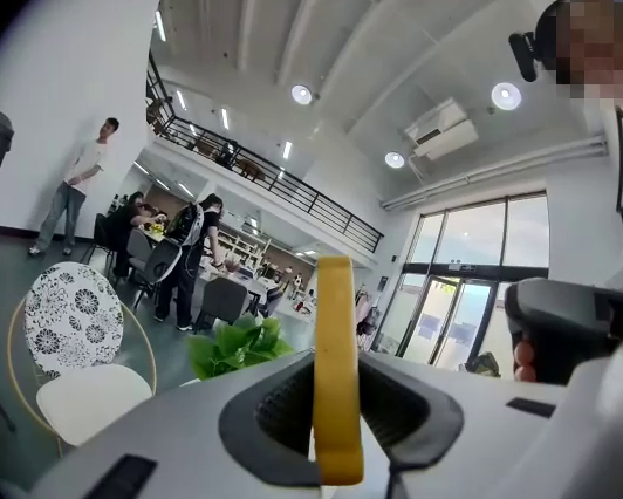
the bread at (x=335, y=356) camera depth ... 0.08 m
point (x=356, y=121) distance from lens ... 4.33 m
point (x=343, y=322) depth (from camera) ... 0.09 m
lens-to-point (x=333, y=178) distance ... 5.07 m
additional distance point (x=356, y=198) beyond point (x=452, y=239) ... 1.86 m
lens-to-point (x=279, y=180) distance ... 4.83 m
